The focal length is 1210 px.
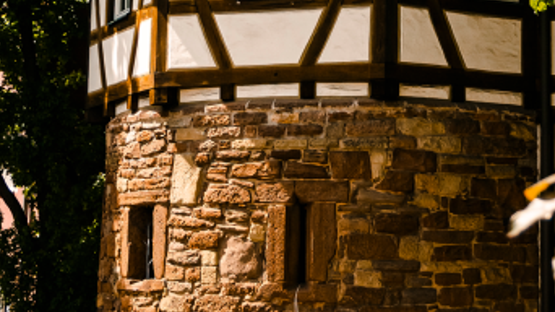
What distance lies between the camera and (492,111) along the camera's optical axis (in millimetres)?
10994

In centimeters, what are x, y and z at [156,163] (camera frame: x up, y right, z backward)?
(-7, -114, -1161)

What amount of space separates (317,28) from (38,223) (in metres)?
6.47

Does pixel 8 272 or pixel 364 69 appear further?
pixel 8 272

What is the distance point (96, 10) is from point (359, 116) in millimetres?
4048

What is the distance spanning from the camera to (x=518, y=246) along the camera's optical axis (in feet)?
36.6

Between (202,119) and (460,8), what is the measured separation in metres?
2.58

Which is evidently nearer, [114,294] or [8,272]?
[114,294]

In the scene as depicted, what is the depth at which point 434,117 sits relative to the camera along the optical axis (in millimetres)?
10774

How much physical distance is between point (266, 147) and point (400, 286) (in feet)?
5.60

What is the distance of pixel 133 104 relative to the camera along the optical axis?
12.0 meters

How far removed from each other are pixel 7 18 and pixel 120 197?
4381 mm

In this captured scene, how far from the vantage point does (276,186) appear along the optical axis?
10.8 meters

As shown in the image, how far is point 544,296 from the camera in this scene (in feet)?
36.4

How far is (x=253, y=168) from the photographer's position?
10.9 metres

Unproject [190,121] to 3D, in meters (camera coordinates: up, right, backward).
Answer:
(0.33, -0.80, -11.32)

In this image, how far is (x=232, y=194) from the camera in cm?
1102

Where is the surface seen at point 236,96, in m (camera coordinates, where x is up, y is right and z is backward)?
(0.54, -0.38, -11.07)

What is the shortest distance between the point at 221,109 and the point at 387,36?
1.70 metres

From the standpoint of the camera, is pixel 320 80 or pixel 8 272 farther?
pixel 8 272

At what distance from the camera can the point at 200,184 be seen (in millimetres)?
11215
